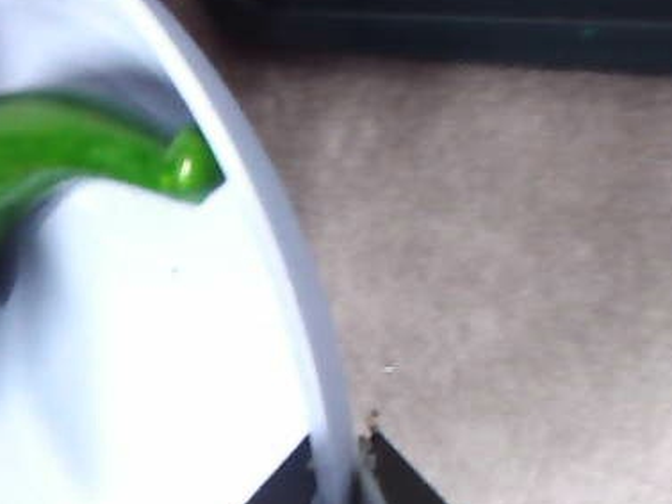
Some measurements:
Q: which is deeper pixel (380, 193) or pixel (191, 184)
Answer in a sentence.
A: Of pixel (380, 193) and pixel (191, 184), the more distant from the viewpoint is pixel (380, 193).
Q: Tell me the distance from the viewpoint to pixel (630, 193). Answer in a sentence.
A: Measured from the camera, pixel (630, 193) is 0.210 m away.
Q: In this picture, how far from the camera is pixel (499, 262)? Answer in a sentence.
A: The camera depth at pixel (499, 262) is 0.228 m.
Q: Of pixel (254, 435) and pixel (425, 421), is the latter farther from the camera? True or false?
A: true
Q: Depth reading at pixel (499, 228)? Answer in a sentence.
A: From where the picture was taken, pixel (499, 228) is about 0.227 m away.
